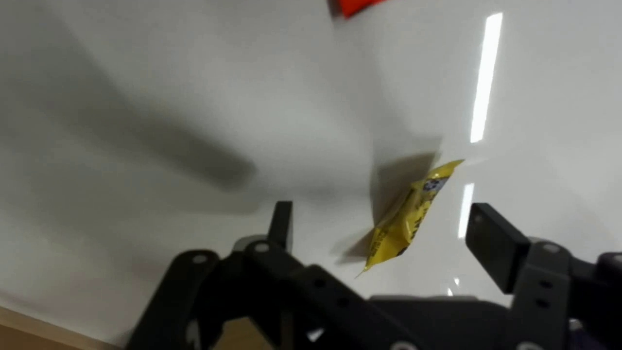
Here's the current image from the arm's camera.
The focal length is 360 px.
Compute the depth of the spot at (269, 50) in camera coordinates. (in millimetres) The depth is 119 millimetres.
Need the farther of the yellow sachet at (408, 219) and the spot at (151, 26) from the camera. The yellow sachet at (408, 219) is further.
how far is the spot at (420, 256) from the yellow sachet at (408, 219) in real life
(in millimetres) Roughly 80 millimetres in a straight line.
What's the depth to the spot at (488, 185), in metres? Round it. Depth: 0.21 metres.
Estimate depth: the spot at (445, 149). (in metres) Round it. Estimated at 0.17 metres.
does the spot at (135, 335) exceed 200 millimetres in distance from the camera no
